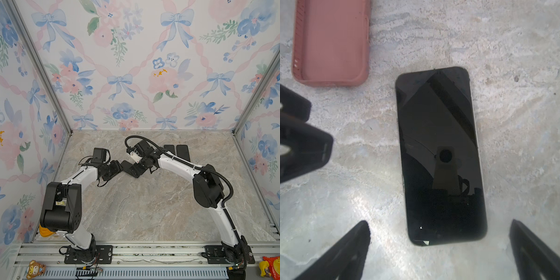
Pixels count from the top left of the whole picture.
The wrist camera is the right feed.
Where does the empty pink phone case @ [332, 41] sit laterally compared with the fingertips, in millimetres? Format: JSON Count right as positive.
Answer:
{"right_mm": -110}
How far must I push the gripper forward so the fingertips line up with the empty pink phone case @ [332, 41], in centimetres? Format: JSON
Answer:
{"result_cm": 13.0}
